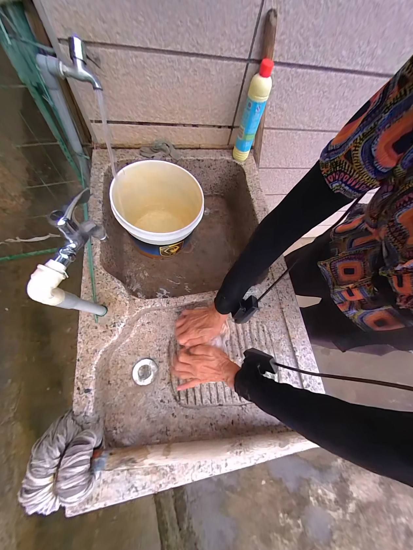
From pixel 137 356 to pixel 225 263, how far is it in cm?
44.8

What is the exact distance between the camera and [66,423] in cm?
34.3

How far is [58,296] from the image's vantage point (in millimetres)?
253

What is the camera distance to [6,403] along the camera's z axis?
0.984 metres

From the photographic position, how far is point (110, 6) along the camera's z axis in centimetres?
38.5

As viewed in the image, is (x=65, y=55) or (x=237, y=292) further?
(x=65, y=55)

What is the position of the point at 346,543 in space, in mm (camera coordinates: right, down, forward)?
(645, 1237, 845)

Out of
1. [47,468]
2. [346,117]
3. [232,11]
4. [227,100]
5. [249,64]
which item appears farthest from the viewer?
[346,117]

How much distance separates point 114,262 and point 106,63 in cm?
50.8

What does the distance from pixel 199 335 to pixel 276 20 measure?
0.747 meters

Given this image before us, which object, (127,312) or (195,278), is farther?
(195,278)

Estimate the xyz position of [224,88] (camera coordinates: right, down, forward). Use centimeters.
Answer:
(5.5, -56.1, 55.3)

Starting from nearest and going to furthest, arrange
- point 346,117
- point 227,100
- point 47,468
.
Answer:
point 47,468 < point 227,100 < point 346,117

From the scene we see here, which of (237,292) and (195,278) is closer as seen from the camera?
(237,292)

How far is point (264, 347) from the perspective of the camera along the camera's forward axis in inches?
18.35

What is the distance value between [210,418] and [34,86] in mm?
1085

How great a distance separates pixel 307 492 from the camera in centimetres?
89.6

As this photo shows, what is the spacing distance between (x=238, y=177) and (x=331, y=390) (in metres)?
1.318

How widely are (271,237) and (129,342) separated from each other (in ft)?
1.436

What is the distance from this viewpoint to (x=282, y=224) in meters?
0.314

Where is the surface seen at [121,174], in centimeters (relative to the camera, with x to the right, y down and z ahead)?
(-25.2, -29.9, 54.7)

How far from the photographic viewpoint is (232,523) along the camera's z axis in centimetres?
85.6

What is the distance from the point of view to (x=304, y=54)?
1.580 feet
